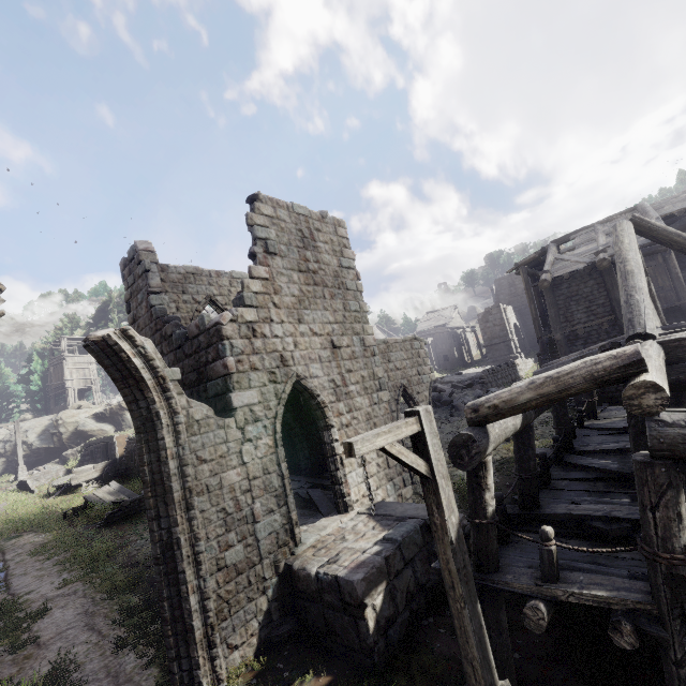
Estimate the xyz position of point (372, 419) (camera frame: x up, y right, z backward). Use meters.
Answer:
(-2.55, 0.98, -11.40)

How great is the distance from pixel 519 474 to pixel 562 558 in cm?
187

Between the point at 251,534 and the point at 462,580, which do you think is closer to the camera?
the point at 462,580

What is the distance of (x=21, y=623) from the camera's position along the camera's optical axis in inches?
345

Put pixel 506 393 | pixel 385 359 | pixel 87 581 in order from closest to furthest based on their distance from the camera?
pixel 506 393 → pixel 87 581 → pixel 385 359

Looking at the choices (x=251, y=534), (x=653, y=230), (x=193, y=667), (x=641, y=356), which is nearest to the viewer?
(x=641, y=356)

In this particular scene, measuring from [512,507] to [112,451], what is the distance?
27578mm

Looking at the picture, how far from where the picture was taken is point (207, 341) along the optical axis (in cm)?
867

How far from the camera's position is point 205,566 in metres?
6.45

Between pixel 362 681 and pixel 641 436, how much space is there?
6370 millimetres

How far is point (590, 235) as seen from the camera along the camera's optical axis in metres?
19.8

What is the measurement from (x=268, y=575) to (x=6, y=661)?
603 centimetres

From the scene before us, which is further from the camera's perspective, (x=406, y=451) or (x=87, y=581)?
(x=87, y=581)

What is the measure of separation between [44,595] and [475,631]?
12331mm

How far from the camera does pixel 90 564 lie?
1125 centimetres

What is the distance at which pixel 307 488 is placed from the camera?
12633mm

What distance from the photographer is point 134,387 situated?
263 inches

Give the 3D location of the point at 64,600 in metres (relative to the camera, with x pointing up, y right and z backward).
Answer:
(-7.13, -7.69, -9.48)

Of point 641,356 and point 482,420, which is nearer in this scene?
point 641,356

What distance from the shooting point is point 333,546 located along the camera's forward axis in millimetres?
7965

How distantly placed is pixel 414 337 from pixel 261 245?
964cm

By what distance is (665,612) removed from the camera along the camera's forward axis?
3.86 metres

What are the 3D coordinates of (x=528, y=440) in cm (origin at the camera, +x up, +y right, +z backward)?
(-207, 396, -731)
